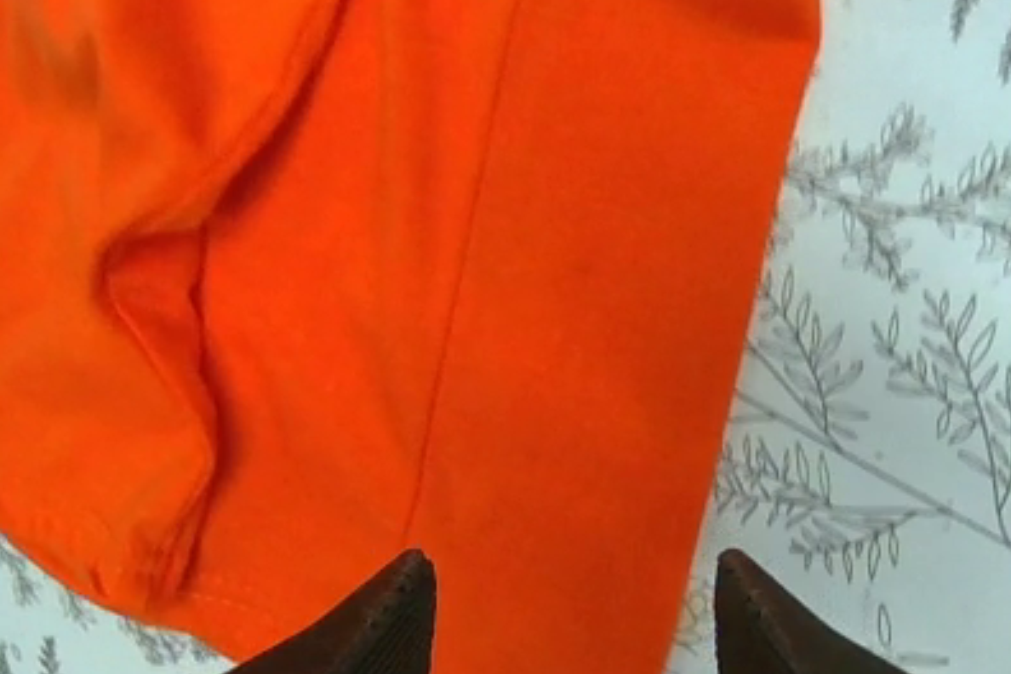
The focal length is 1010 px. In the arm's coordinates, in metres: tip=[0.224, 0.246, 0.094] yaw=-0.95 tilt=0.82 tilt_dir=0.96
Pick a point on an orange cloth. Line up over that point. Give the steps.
Orange cloth: pixel (366, 139)
Spot straight below the gripper: (695, 492)
Error right in the picture ≈ -0.073 m
Error up in the picture ≈ 0.078 m
Picture right, in the arm's axes = (cos(yaw), sin(yaw)) = (cos(-0.95), sin(-0.95)) = (0.582, -0.813)
Picture up, in the arm's axes = (-sin(yaw), cos(yaw)) = (0.813, 0.582)
Move = error right × picture right + error up × picture up = -0.073 × (0.582, -0.813) + 0.078 × (0.813, 0.582) = (0.021, 0.105) m
Target = tip + move = (0.224, 0.246) + (0.021, 0.105) = (0.245, 0.351) m
Length of the move = √(0.021² + 0.105²) = 0.107 m
Lined up before moving (within 0.02 m)? 0.107 ≥ 0.02, so no
